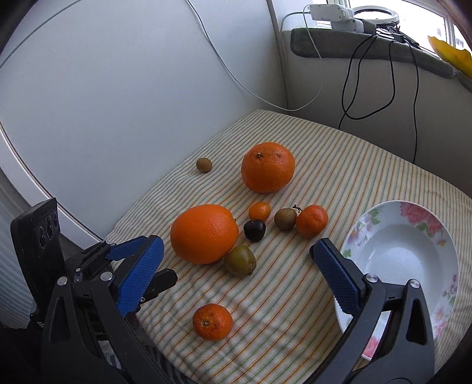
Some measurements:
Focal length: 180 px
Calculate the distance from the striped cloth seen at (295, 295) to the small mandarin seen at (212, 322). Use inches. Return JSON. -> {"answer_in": 3.3}
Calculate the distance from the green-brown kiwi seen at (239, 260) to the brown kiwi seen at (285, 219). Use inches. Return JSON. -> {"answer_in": 2.8}
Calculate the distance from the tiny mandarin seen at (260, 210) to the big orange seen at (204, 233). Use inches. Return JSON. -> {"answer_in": 3.0}
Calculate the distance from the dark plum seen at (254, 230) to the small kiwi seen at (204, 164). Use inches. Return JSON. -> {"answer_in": 6.2}
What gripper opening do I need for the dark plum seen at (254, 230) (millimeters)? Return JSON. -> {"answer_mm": 25}
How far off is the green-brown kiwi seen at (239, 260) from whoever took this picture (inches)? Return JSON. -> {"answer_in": 6.8}
